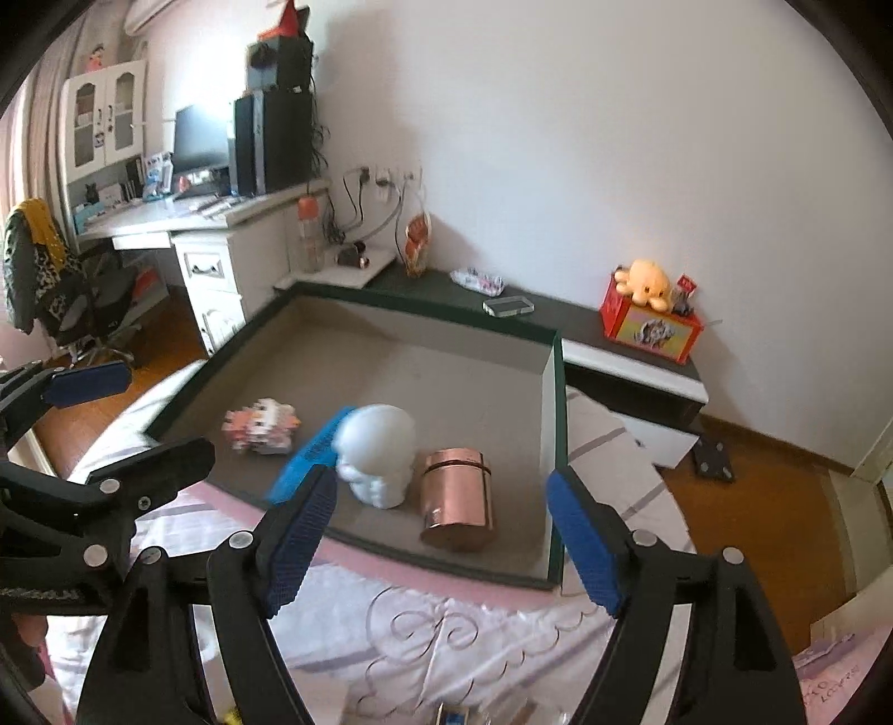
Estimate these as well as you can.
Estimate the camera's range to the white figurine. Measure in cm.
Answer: 18.6 cm
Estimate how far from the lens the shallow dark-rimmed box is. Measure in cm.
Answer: 21.4 cm
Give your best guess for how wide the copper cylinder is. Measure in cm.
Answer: 4.2 cm
